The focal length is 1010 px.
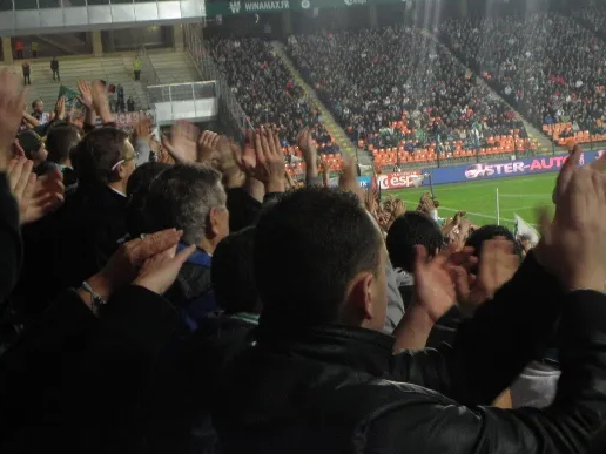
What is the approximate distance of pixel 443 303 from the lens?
9.18ft

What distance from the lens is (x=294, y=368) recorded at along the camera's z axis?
7.13 ft

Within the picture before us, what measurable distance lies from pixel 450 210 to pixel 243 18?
21586 mm

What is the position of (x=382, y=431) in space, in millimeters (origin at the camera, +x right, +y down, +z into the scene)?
(155, 397, 1978)

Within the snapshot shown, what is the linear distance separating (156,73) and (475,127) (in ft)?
41.5

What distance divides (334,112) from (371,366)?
37704mm

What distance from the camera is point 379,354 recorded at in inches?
87.1

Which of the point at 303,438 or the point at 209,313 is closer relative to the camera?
the point at 303,438

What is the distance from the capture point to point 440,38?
4560 centimetres

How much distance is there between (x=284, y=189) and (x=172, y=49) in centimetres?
3746

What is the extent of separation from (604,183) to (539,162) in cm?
3300

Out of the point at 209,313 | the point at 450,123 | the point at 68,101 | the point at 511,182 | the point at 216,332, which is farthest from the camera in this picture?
the point at 450,123

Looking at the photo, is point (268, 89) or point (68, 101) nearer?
point (68, 101)

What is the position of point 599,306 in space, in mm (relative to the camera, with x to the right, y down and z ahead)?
(640, 172, 2169)

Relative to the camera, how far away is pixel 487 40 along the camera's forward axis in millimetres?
45032

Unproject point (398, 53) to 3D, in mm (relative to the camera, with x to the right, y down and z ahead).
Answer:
(4217, -7656, 43973)

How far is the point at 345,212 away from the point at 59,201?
201 centimetres

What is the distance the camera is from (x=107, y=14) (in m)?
36.4

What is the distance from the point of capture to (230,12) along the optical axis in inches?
1633

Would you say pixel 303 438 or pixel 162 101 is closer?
pixel 303 438

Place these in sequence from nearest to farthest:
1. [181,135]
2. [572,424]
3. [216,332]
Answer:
[572,424] → [216,332] → [181,135]

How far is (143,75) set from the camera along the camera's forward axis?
38.9m

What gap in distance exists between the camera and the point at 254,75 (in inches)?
1605
